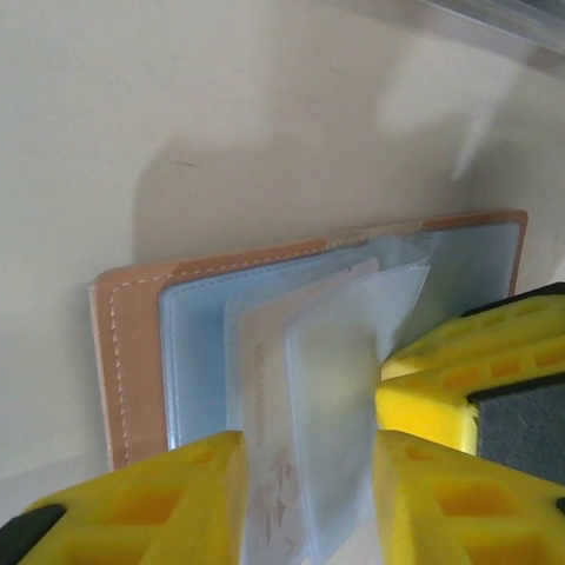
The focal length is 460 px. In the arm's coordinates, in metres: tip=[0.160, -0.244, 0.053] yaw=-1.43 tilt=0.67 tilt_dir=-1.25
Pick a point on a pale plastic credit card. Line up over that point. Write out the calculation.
Pale plastic credit card: at (260, 413)
Going straight down, the gripper lands at: (244, 397)
Offset right in the image ≈ 0.004 m
Offset up in the image ≈ -0.006 m
Image right, in the arm's axes = (cos(yaw), sin(yaw)) = (cos(-1.43), sin(-1.43)) = (0.140, -0.990)
Image up, in the arm's axes = (-sin(yaw), cos(yaw)) = (0.990, 0.140)
Move = offset right × image right + offset up × image up = 0.004 × (0.140, -0.990) + (-0.006) × (0.990, 0.140) = (-0.005, -0.005) m
Goal = tip + move = (0.160, -0.244) + (-0.005, -0.005) = (0.155, -0.249) m
Distance to move = √((-0.005)² + (-0.005)²) = 0.007 m
Lined up to begin with (within 0.02 m)? 0.007 < 0.02, so yes
